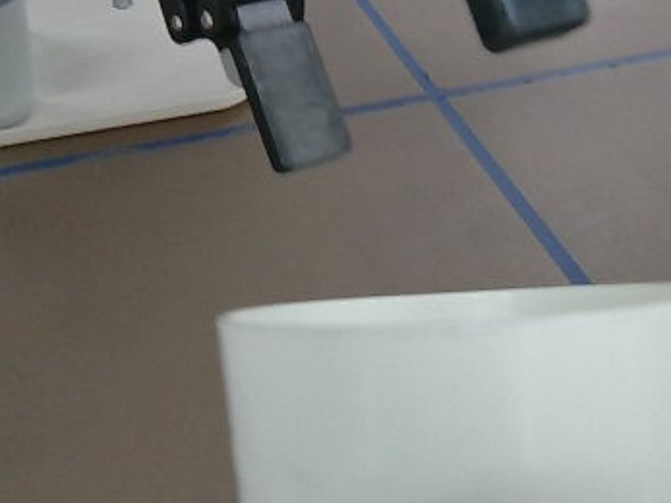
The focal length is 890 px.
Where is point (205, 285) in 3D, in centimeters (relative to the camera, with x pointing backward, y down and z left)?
(-46.6, 1.7, 6.6)

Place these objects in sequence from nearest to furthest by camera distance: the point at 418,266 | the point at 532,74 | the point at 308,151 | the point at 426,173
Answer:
the point at 308,151
the point at 418,266
the point at 426,173
the point at 532,74

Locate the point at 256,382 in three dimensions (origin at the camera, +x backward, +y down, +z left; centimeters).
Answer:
(-11.7, 1.6, 1.0)

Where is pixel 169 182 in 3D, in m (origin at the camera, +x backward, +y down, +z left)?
(-0.538, -0.041, 0.098)

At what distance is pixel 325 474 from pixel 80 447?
0.993 ft

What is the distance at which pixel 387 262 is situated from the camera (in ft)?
1.55

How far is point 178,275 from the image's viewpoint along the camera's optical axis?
0.47m

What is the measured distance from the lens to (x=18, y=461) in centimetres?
38.8

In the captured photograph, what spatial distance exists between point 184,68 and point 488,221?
0.885ft

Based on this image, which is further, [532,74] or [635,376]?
[532,74]

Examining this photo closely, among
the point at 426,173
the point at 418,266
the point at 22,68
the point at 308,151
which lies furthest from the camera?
the point at 22,68

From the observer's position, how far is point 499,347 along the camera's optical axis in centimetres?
10.4

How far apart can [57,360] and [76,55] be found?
311mm

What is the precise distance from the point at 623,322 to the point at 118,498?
303mm

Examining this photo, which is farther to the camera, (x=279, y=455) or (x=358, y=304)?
(x=358, y=304)

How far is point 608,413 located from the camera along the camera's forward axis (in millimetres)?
108

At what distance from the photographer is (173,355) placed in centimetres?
42.9

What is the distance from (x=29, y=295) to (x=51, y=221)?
2.37 inches

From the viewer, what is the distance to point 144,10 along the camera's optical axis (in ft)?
2.37

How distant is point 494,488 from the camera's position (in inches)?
4.20

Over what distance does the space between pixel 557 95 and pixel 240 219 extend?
24.2cm

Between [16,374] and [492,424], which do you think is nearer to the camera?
[492,424]

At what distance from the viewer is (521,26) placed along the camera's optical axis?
21.9cm
